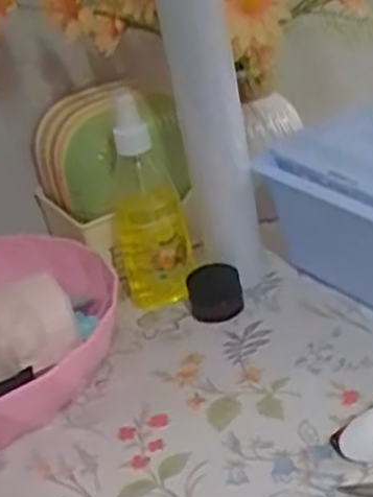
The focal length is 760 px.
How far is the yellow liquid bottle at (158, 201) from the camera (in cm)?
62.4
